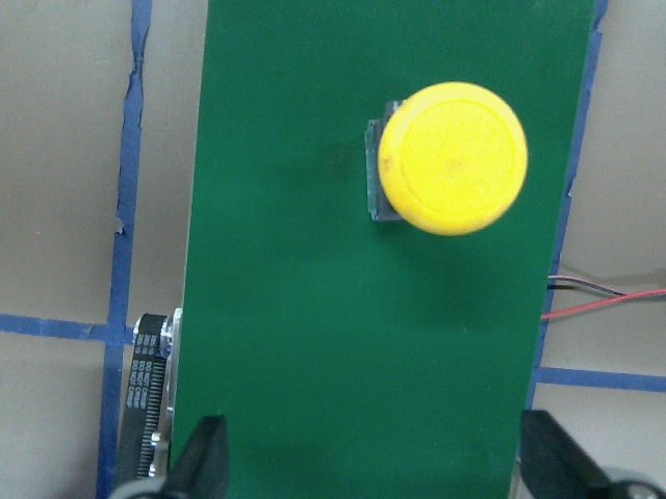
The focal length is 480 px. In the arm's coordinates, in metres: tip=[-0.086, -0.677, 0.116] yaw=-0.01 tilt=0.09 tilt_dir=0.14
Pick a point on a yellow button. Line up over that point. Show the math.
Yellow button: at (452, 158)
Spot straight below the gripper: (354, 377)
Error right in the picture ≈ 0.022 m
Error up in the picture ≈ 0.085 m
Picture right, in the arm's axes = (cos(yaw), sin(yaw)) = (cos(-0.01), sin(-0.01)) = (1.000, -0.010)
Picture up, in the arm's axes = (-sin(yaw), cos(yaw)) = (0.010, 1.000)
Move = error right × picture right + error up × picture up = 0.022 × (1.000, -0.010) + 0.085 × (0.010, 1.000) = (0.023, 0.085) m
Goal = tip + move = (-0.086, -0.677) + (0.023, 0.085) = (-0.063, -0.592) m
Distance to move = √(0.023² + 0.085²) = 0.088 m
Lined up before the move (within 0.02 m)? 0.088 ≥ 0.02, so no
